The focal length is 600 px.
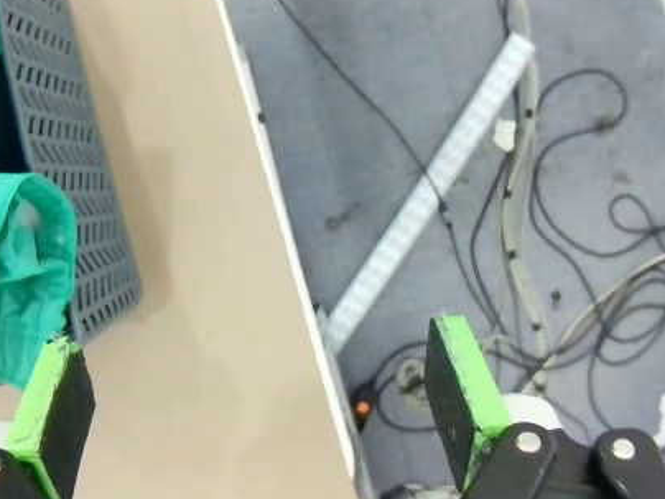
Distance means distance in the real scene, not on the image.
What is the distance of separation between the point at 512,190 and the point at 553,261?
185 mm

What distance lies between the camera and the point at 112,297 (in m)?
0.368

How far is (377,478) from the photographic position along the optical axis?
4.463 ft

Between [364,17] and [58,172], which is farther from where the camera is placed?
[364,17]

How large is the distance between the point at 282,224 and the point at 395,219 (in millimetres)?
889

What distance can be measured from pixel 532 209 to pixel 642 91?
1.284 ft

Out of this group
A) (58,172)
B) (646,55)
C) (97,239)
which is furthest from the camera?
(646,55)

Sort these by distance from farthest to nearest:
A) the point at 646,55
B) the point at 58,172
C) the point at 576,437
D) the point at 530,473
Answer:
the point at 576,437 → the point at 646,55 → the point at 58,172 → the point at 530,473

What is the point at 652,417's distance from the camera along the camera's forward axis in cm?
130.5

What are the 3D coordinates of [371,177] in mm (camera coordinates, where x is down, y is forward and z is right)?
(-155, 1285, 84)

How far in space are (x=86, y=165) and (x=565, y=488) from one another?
1.183ft

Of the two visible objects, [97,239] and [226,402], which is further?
[226,402]

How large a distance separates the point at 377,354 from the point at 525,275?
372 millimetres

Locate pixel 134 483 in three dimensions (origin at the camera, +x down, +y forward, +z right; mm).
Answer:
(195, 451, -159)

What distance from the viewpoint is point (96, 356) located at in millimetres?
438

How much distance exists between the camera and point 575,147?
4.112ft

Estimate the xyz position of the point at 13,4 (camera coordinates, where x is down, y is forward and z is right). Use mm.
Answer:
(-148, 307, -191)

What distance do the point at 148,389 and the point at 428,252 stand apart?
93.0 centimetres

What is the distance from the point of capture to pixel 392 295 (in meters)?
1.311

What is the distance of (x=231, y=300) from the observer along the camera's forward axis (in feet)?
1.401

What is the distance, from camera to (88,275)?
33.9 cm

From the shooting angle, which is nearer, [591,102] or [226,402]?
[226,402]

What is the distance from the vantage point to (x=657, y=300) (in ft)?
4.183
